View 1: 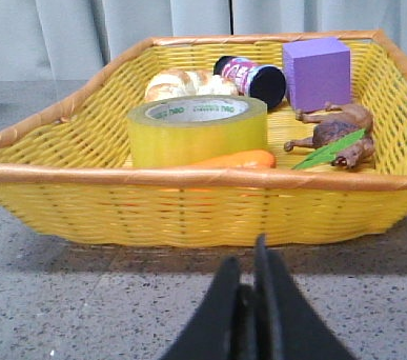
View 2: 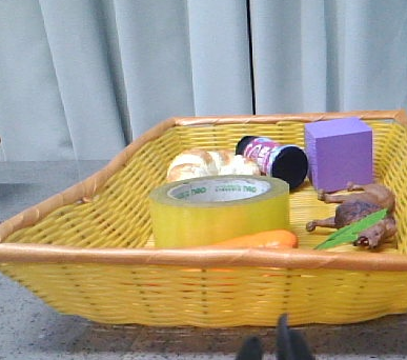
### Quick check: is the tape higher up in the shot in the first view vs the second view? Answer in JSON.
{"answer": "yes"}

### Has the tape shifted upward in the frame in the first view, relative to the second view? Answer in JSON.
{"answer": "yes"}

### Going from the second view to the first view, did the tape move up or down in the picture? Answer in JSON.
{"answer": "up"}

